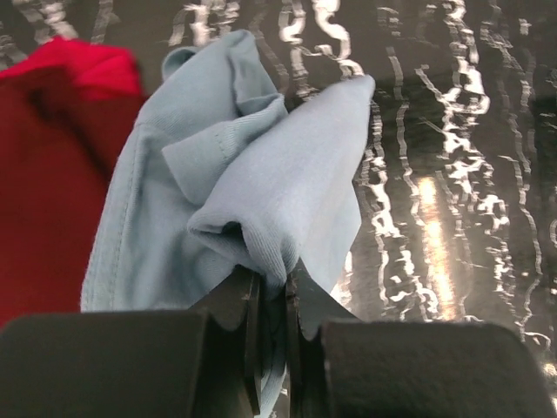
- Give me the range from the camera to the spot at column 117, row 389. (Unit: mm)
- 30 mm
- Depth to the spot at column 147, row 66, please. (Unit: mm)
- 318 mm
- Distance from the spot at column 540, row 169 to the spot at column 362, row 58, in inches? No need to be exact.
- 10 in
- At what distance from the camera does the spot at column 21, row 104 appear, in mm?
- 225 mm
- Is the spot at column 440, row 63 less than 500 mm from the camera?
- yes
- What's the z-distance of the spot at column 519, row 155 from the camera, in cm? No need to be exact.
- 39 cm
